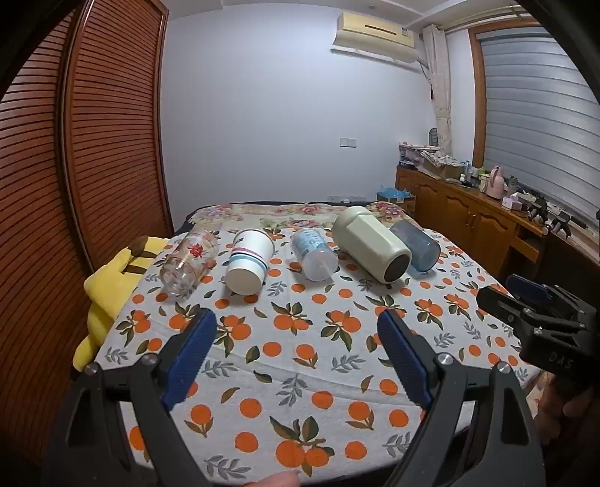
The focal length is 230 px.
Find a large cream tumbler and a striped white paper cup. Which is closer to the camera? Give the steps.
Large cream tumbler: at (369, 243), depth ≈ 34.4 cm
Striped white paper cup: at (250, 260), depth ≈ 30.4 cm
Depths: 30.4 < 34.4
Answer: striped white paper cup
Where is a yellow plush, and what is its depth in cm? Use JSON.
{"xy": [108, 284], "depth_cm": 39.7}
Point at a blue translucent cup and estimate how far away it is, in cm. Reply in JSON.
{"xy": [416, 244], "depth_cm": 37.0}
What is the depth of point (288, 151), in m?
2.083
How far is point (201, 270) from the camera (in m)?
0.329
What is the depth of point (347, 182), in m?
2.310
